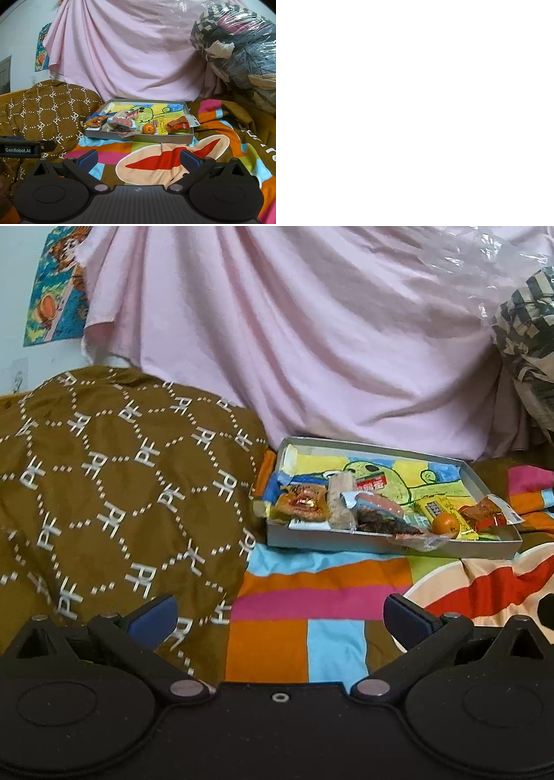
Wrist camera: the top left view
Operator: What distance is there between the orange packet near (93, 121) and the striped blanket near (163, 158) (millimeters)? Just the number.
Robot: 252
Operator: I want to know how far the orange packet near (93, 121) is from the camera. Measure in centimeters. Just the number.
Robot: 41.2
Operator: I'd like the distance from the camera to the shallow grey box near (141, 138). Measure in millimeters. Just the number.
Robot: 367
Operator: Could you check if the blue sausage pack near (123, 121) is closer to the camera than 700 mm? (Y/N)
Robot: Y
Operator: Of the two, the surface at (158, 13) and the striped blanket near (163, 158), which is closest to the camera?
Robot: striped blanket near (163, 158)
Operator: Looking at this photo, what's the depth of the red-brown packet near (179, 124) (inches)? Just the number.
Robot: 15.0
